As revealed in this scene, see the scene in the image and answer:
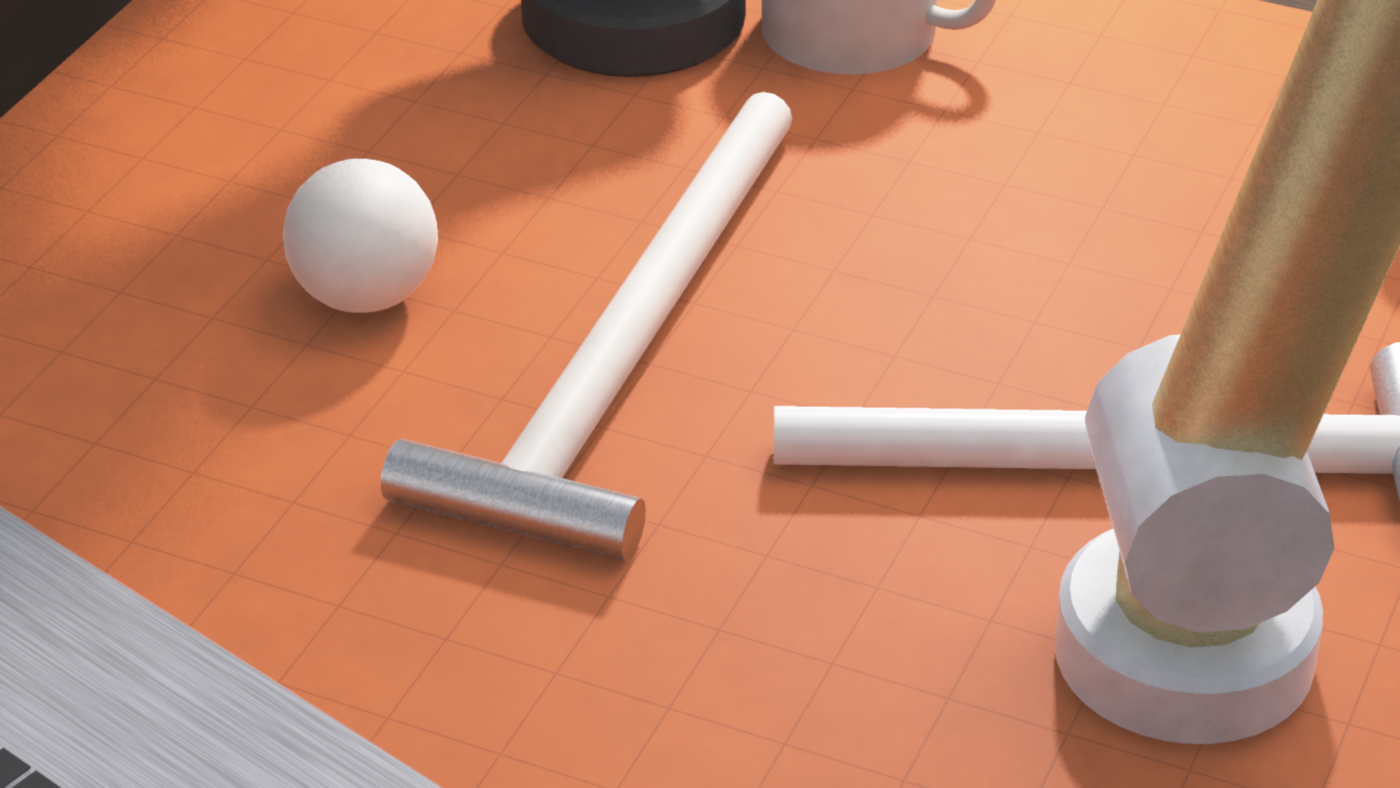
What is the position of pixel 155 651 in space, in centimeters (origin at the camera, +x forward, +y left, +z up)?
(123.9, 21.7, -10.3)

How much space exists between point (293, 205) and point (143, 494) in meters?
0.157

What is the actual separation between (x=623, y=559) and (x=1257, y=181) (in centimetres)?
33.2

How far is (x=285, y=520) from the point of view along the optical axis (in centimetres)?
132.0

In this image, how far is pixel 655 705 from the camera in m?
1.231

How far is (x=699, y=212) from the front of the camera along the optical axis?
145.4 centimetres

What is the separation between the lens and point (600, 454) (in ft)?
4.441

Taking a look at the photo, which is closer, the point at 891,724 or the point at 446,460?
the point at 891,724

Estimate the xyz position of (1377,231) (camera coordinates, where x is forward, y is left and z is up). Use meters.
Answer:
(1.089, -0.237, 0.057)

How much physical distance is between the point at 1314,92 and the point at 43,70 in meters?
0.813

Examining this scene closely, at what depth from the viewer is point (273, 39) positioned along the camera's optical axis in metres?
1.620

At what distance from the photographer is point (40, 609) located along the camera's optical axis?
1259 mm

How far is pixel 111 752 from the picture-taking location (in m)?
1.195

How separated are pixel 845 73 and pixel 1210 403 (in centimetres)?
49.4

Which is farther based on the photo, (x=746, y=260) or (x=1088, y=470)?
(x=746, y=260)

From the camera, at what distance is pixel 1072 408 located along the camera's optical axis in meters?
1.378

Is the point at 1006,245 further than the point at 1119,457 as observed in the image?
Yes
